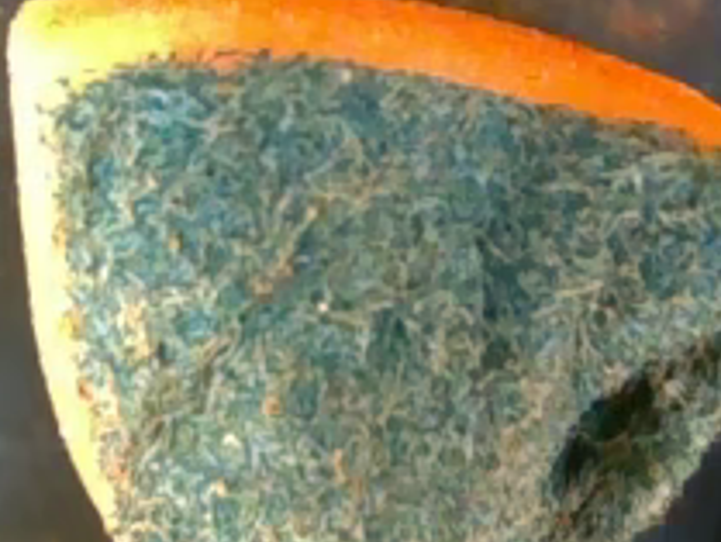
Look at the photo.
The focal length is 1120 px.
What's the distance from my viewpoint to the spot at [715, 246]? 8 centimeters
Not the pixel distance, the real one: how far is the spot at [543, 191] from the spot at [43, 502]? 7 centimeters
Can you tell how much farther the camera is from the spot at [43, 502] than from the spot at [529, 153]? 5 centimeters
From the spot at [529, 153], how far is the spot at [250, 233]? 2 centimeters
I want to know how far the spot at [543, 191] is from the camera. 7 centimeters
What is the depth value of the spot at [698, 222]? 7 centimeters
